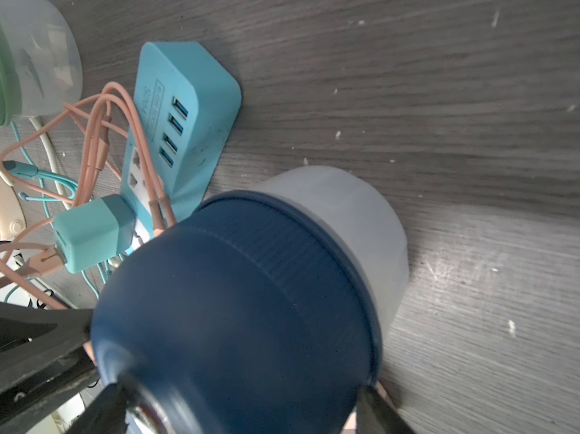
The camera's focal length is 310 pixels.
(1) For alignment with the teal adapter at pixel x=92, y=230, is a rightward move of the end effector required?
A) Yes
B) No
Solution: B) No
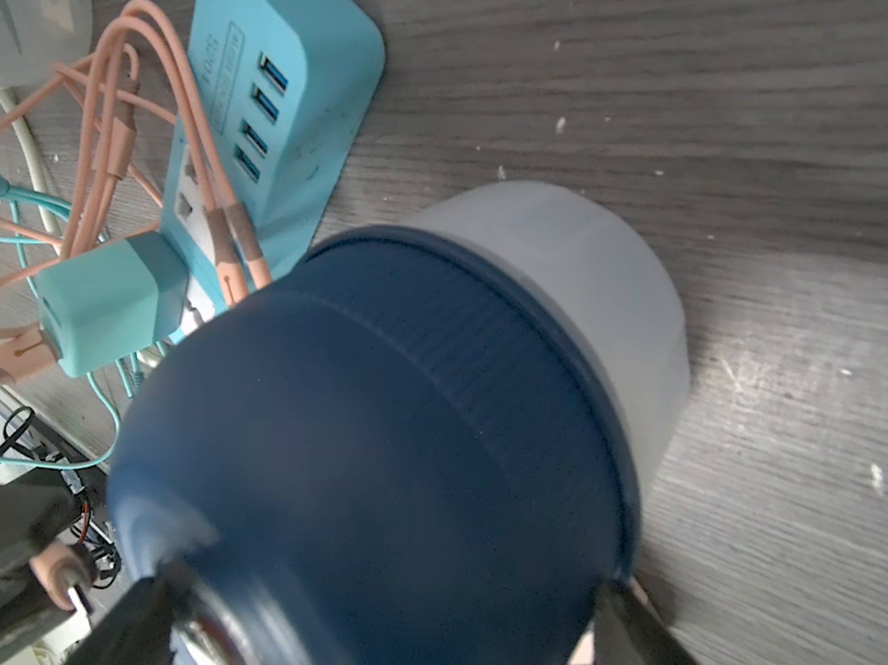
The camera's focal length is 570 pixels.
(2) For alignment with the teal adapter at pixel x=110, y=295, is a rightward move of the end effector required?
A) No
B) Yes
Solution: A) No
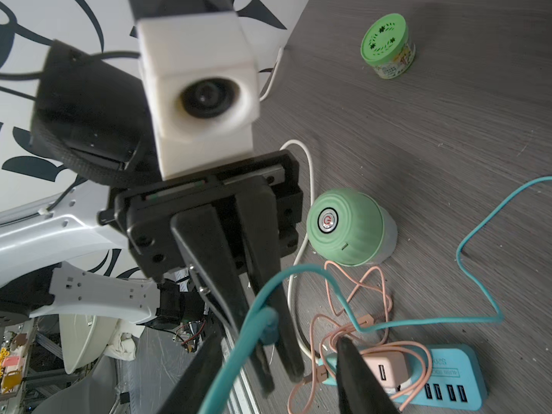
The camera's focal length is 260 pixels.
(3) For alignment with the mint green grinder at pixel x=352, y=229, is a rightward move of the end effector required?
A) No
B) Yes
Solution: B) Yes
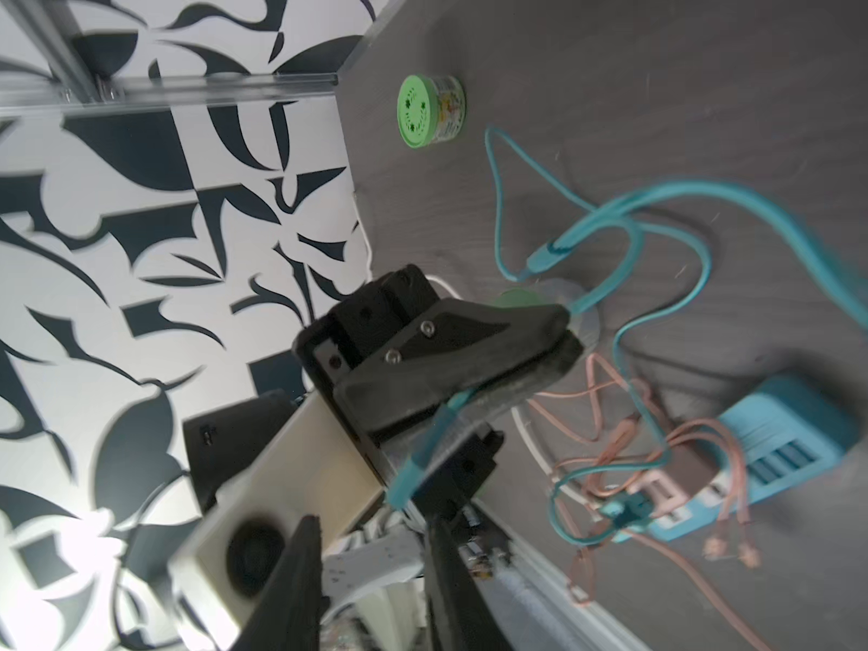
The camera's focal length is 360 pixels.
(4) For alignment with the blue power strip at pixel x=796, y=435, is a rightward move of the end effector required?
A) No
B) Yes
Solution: B) Yes
